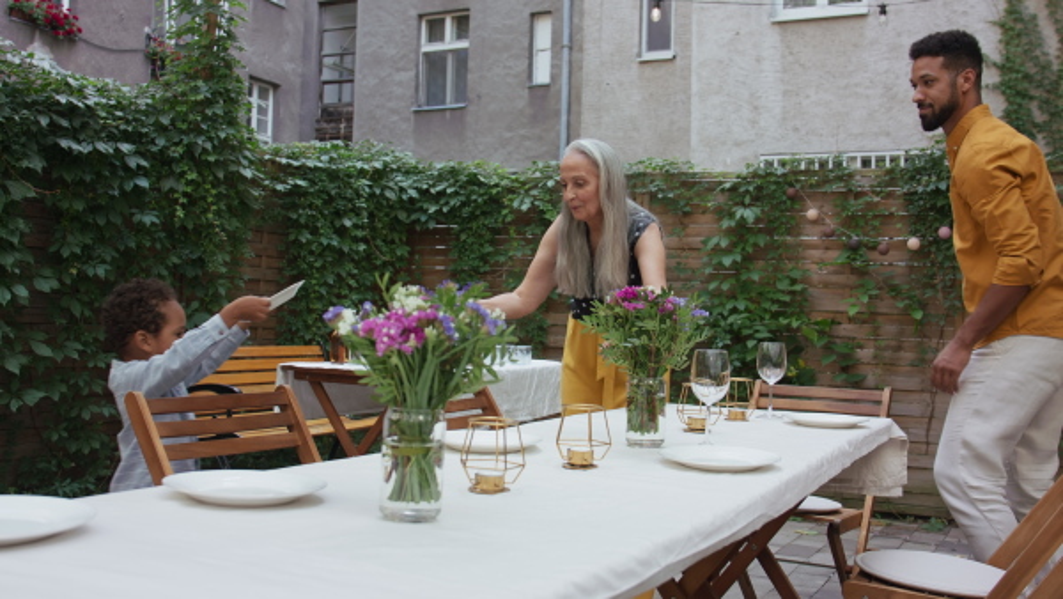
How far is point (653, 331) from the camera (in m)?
2.268
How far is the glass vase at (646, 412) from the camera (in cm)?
231.8
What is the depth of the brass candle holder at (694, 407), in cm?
288.5
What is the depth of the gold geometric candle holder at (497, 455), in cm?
187.2
